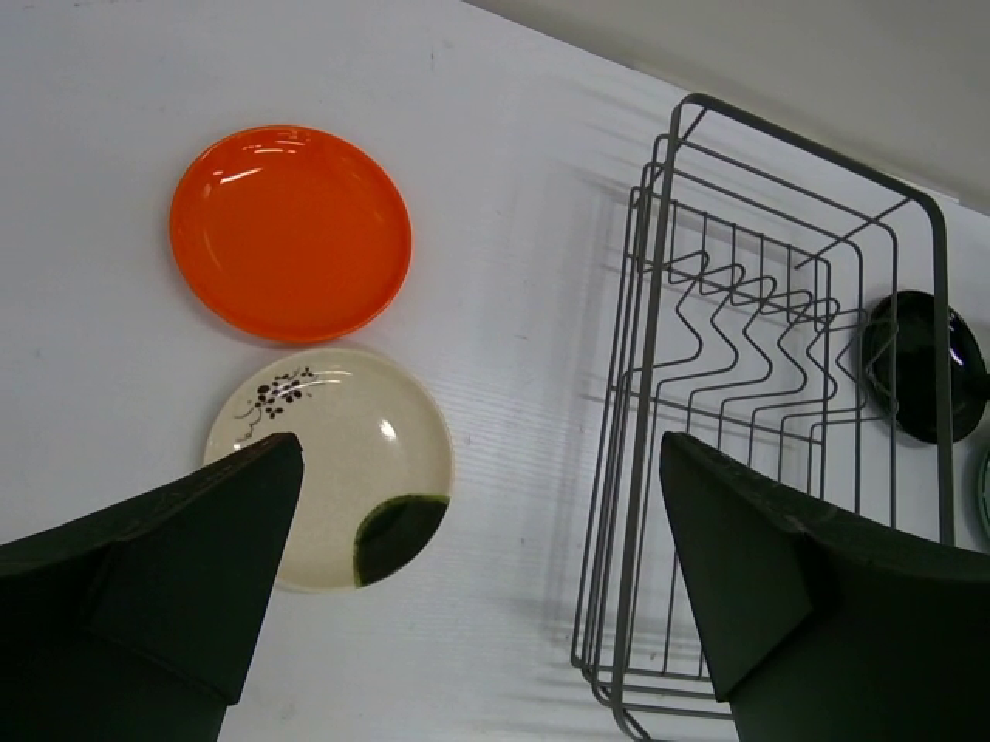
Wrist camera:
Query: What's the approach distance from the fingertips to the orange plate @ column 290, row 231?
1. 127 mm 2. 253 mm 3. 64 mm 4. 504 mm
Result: 2
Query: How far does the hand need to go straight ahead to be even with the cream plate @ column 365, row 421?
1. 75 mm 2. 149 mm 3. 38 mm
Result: 2
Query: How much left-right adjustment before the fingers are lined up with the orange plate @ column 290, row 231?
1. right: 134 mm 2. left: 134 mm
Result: 2
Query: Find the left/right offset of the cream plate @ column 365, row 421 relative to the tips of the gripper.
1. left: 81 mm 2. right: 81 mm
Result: 1
